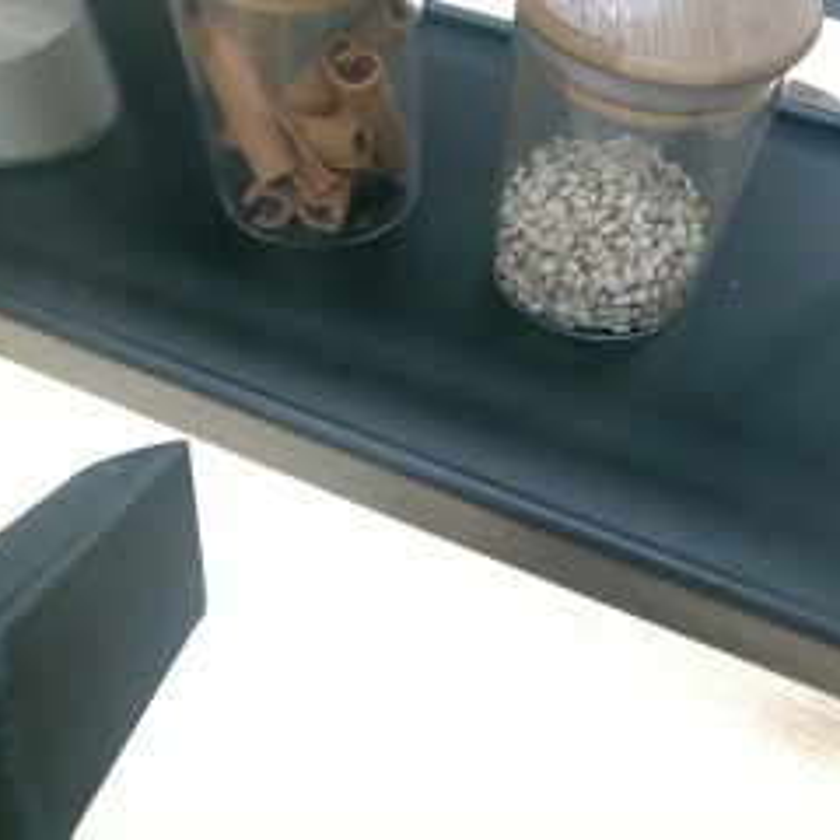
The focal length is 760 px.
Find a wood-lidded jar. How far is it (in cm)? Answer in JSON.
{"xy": [642, 92], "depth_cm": 15.4}
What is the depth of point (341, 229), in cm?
22.9
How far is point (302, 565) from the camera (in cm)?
19.0
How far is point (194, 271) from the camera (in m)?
0.224
